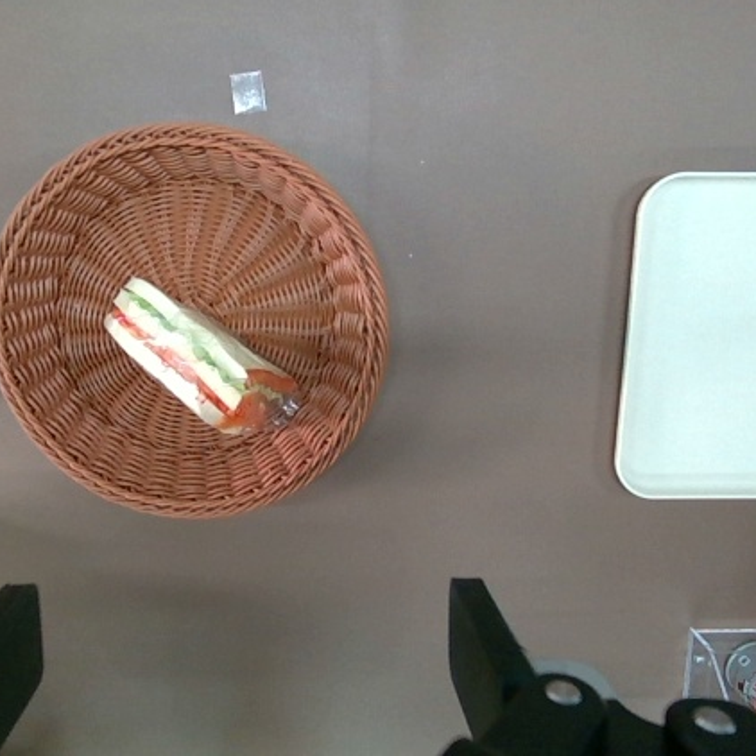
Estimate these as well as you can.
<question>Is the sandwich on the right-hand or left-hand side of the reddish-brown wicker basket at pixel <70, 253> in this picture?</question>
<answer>right</answer>
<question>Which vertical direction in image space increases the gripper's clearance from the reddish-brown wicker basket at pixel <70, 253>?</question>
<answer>down</answer>
